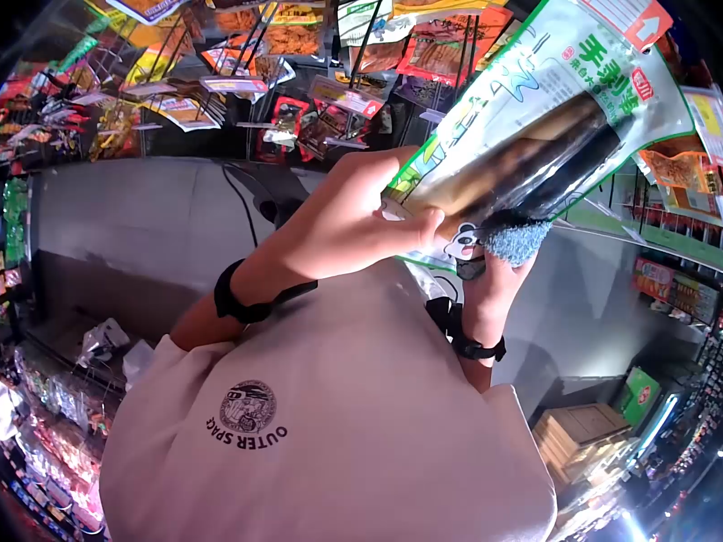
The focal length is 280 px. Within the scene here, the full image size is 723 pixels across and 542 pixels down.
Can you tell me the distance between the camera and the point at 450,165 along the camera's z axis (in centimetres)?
16.1

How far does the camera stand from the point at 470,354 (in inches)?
12.40

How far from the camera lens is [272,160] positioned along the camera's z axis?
44.04 inches

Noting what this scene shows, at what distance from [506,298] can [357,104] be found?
31.0 cm

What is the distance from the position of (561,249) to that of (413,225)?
171.1 centimetres

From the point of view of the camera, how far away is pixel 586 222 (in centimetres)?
71.2

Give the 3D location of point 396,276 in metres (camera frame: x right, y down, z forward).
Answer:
(0.042, 0.007, 0.337)

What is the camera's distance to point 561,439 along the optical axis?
1.407 metres

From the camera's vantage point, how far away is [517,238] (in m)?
0.179

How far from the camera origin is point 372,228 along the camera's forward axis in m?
0.173

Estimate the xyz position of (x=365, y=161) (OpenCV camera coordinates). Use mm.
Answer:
(2, -66, 158)

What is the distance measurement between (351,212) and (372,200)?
1.5 cm

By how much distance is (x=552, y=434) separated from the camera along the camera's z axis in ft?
4.983

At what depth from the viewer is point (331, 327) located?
0.264 m

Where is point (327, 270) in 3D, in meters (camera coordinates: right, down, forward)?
(-0.023, -0.001, 0.189)
